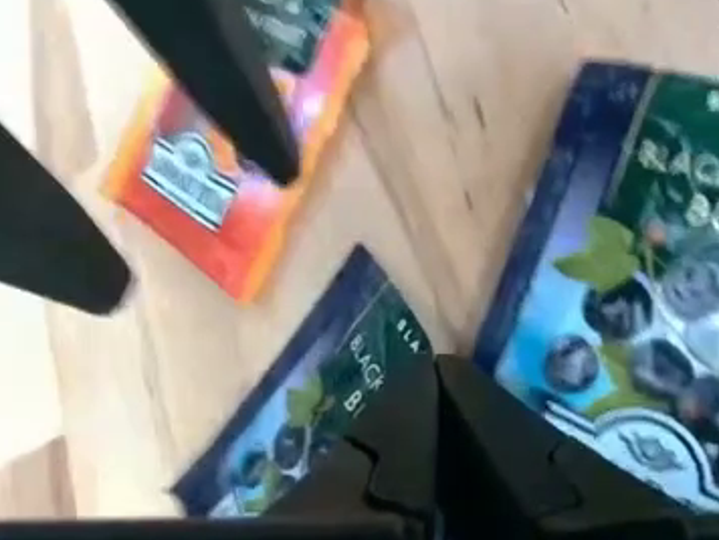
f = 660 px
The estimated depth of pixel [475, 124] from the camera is 12.0cm.
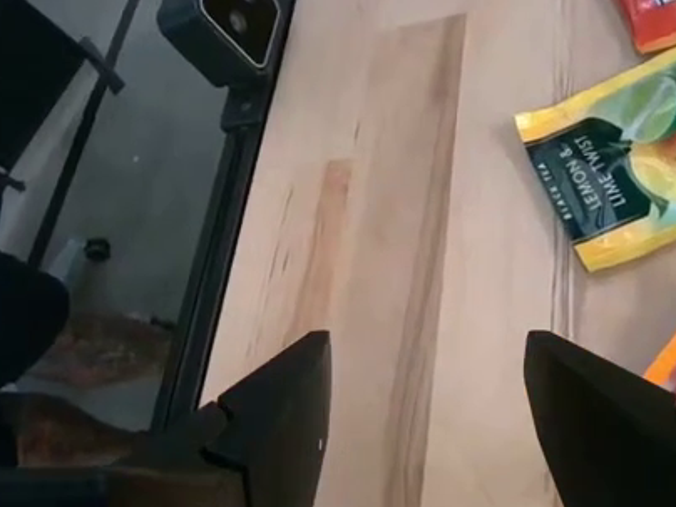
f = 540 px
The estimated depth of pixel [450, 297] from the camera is 18.3cm.
